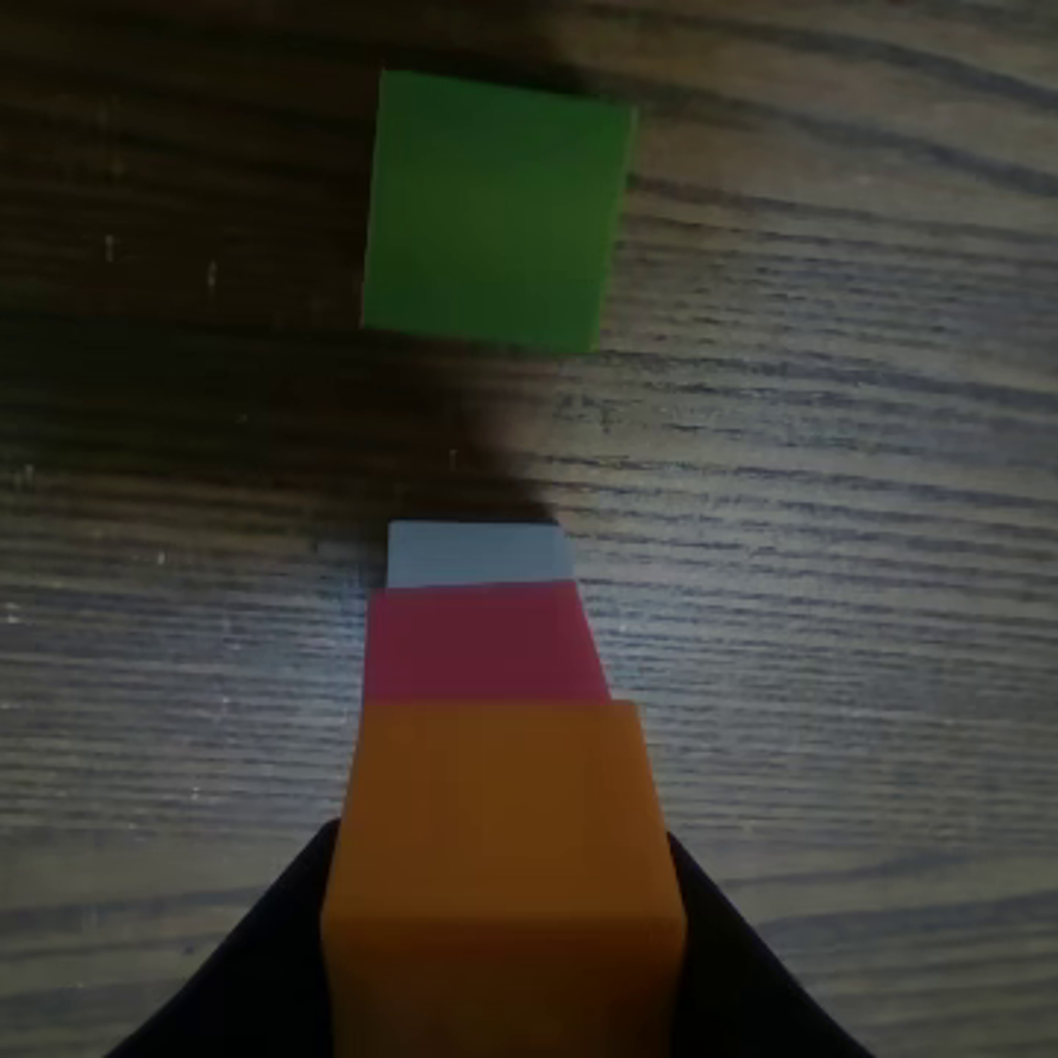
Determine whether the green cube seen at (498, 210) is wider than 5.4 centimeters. No
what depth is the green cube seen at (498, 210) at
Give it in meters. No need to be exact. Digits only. 0.10
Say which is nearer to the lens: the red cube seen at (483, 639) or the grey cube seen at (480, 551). red cube
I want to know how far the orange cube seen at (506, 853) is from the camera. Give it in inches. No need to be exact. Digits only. 3
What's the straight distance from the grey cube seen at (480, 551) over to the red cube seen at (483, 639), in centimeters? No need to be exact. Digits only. 3
